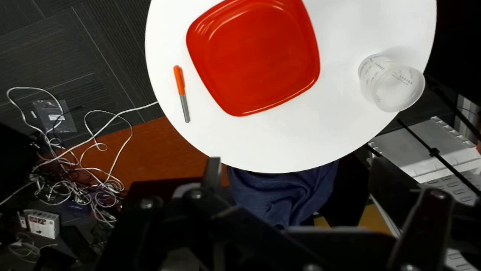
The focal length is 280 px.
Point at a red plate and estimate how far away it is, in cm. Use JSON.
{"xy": [253, 44], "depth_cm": 56.2}
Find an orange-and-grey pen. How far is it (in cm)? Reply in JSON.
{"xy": [177, 70], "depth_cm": 59.8}
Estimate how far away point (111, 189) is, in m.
1.740
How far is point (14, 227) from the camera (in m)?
1.912
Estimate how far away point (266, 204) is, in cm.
94.7
